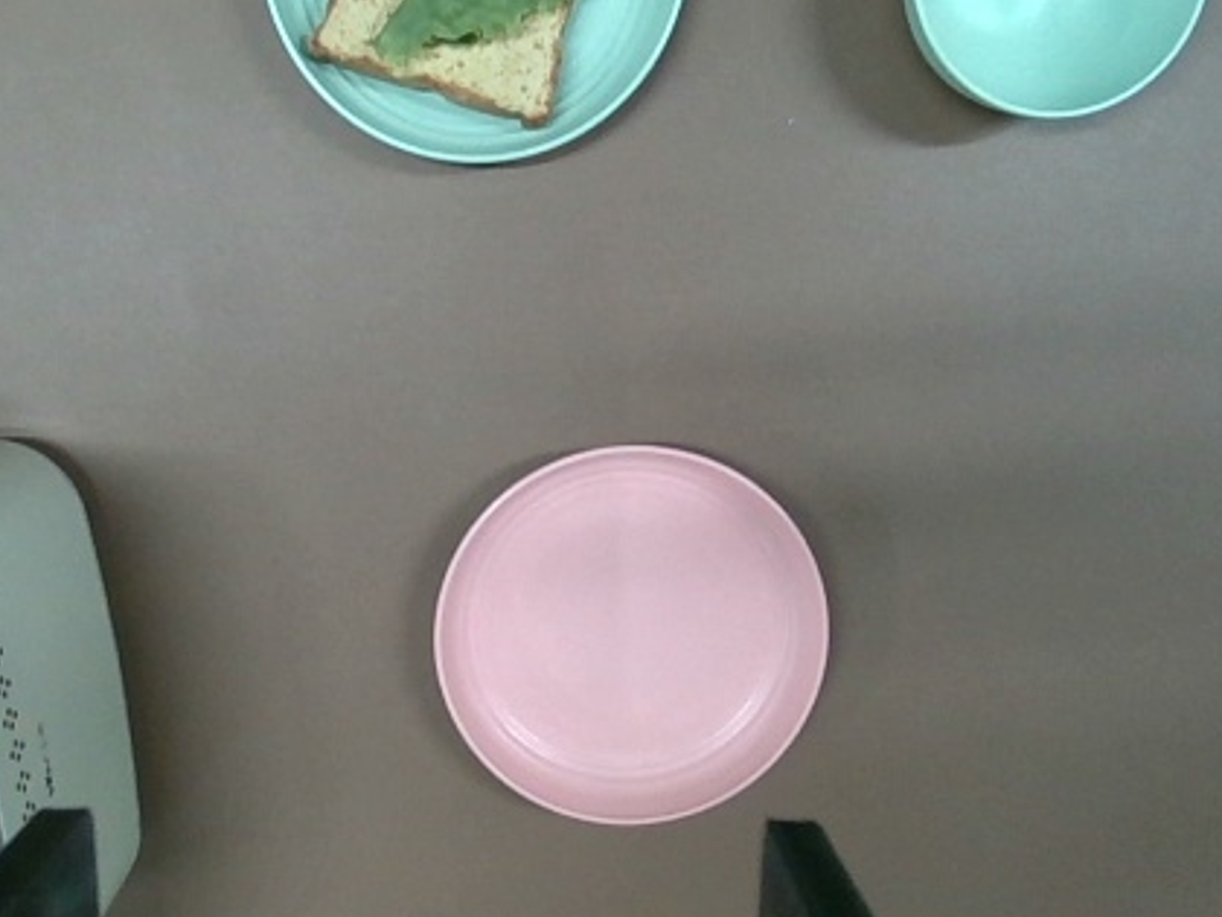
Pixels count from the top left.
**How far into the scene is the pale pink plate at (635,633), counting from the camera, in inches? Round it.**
23

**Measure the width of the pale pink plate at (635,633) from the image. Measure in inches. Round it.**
8

